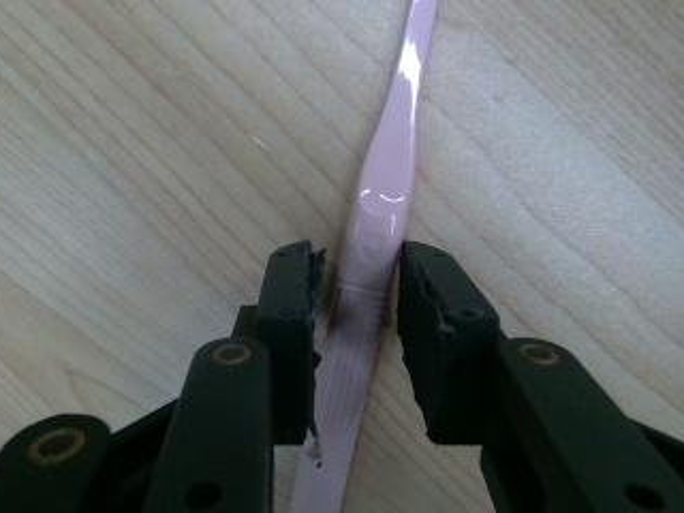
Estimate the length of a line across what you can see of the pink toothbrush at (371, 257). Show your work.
Actual size ≈ 1.2 cm
Endpoints: (343, 251), (395, 263)
Size in the image = √((395 − 343)² + (263 − 251)²) = 53 px
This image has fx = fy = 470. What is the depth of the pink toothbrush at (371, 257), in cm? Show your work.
Depth = focal length × actual size ÷ size in the image = 470 × 1.2 ÷ 53 = 10.6 cm
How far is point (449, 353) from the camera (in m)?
0.071
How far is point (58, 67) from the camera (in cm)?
11.1
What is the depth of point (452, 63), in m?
0.102
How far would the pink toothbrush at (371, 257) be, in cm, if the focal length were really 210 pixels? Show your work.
Depth = focal length × actual size ÷ size in the image = 210 × 1.2 ÷ 53 = 4.8 cm
